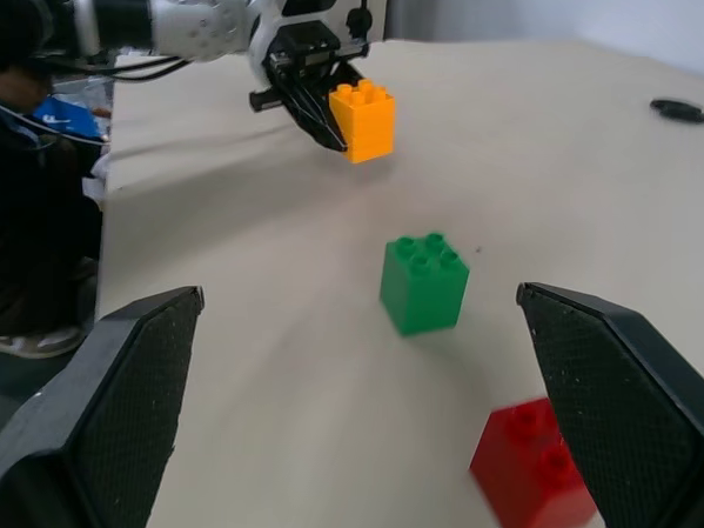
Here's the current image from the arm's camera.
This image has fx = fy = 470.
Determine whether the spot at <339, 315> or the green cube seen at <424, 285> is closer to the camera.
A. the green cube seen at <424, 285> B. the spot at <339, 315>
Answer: A
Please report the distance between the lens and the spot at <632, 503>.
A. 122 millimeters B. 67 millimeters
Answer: B
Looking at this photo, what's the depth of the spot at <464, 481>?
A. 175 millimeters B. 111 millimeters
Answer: A
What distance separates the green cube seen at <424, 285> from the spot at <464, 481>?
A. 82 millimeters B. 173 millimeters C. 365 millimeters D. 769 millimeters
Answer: A
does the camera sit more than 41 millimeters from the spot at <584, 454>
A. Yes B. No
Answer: A
